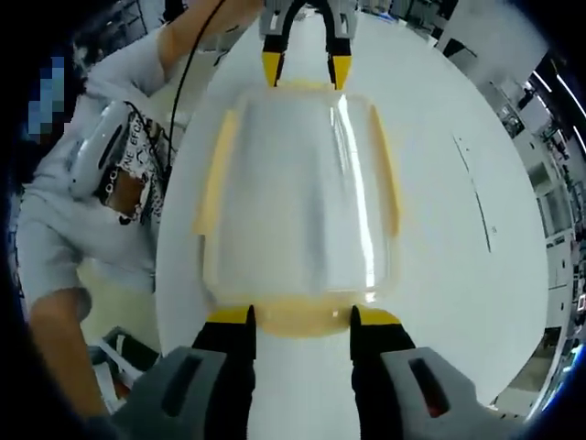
camera to point (367, 220) distance pls
In mm, please. Reply in plain English. Answer: Maybe 240 millimetres.
So how far away from us is point (370, 90) in this picture, in mm? Reply in plain English. Answer: Looks like 341 millimetres.
Between point (367, 220) and point (166, 283), what's the distance, in mm? Reply in plain English. Answer: About 283 millimetres apart.
Tell me the distance between the camera and point (166, 283). In mm, please. Reply in plain English. Answer: Estimated at 202 millimetres.
Let me know the depth of point (350, 225). In mm, please. Reply in plain English. Answer: Looks like 234 millimetres.
Camera-to-point (265, 239) range, in mm? Reply in plain English. Answer: Close to 216 millimetres.
For this image, determine the depth of point (395, 230). In mm, please. Reply in plain English. Answer: About 245 millimetres from the camera.
